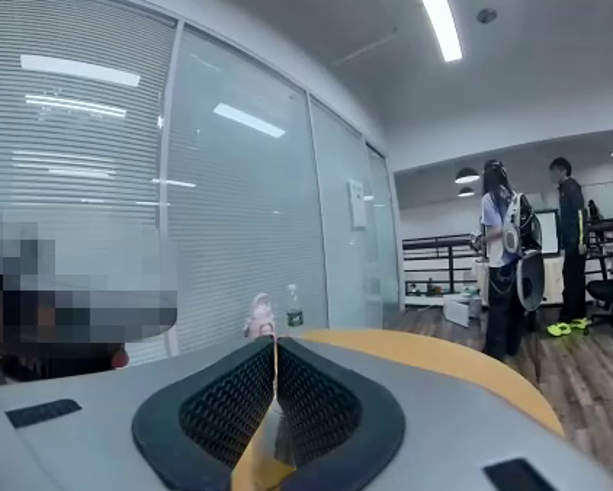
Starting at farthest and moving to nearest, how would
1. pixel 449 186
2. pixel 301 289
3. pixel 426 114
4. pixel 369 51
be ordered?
pixel 449 186 > pixel 426 114 > pixel 369 51 > pixel 301 289

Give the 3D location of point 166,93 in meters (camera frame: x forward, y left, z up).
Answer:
(0.708, 0.599, 0.665)

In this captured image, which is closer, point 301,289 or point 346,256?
point 301,289

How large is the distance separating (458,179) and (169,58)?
485.9cm

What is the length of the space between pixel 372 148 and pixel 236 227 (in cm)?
241.2

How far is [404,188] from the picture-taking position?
17.501 ft

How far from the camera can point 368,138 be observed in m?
2.521

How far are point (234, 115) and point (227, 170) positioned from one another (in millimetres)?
338

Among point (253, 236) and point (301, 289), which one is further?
point (301, 289)

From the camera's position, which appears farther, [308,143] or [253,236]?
[308,143]

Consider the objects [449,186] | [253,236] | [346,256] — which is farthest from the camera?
[449,186]

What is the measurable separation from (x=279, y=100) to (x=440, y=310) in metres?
3.404

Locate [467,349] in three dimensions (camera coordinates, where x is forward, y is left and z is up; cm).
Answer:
(63.2, -54.1, -34.9)

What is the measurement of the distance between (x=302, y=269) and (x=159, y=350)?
3.017ft

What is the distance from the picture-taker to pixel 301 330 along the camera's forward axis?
2.861 feet

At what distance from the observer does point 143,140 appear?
66.5 cm

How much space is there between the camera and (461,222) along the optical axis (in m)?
5.114

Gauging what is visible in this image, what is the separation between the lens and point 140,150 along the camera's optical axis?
25.96 inches

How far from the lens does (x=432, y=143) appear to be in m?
2.880

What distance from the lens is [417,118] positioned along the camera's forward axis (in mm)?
2934

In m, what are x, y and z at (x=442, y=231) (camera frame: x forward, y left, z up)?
(5.383, -3.564, 0.316)

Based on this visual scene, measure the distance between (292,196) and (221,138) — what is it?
56.0 cm

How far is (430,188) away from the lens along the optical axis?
5024mm
